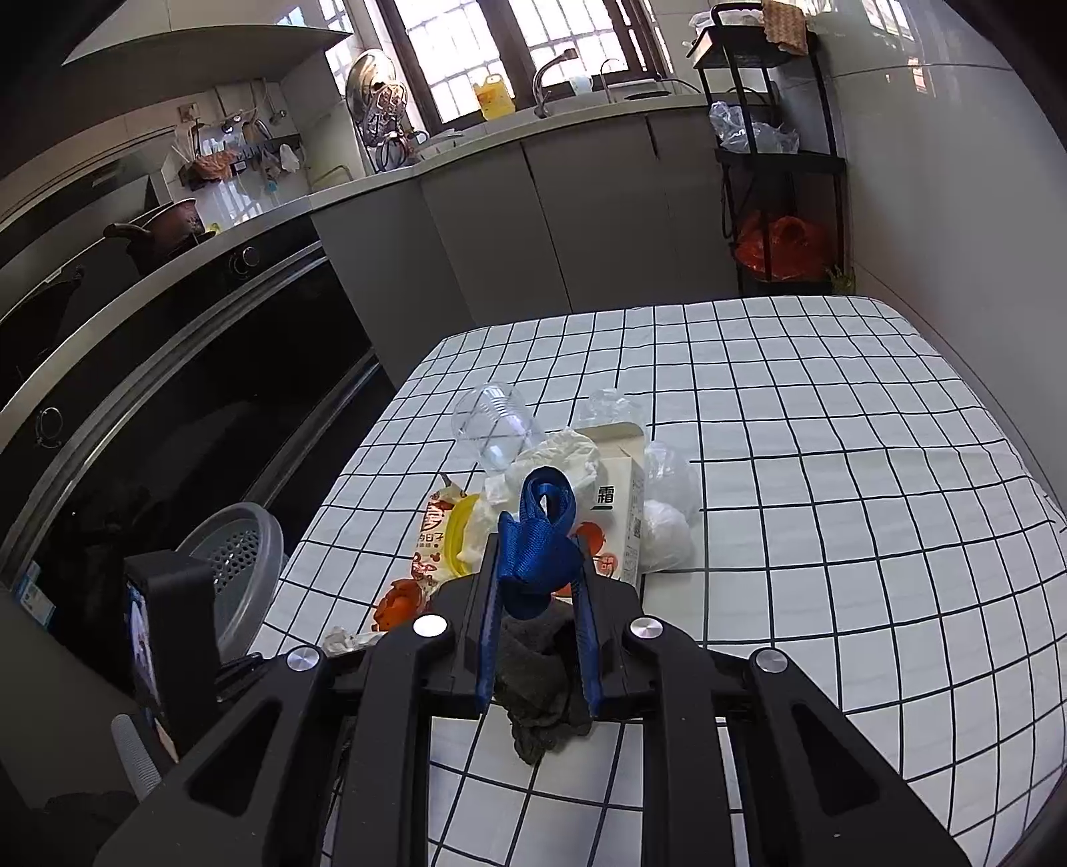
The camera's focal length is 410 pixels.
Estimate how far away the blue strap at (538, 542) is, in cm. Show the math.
Physical size ≈ 2.0 cm
Edges: (499, 547), (571, 538)
Size in the image = √((571 − 499)² + (547 − 538)²) = 73 px
Distance = focal length × physical size / size in the image = 410 × 2.0 / 73 = 11.2 cm
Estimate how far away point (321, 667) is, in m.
0.06
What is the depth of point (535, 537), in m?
0.11
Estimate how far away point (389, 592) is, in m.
0.26
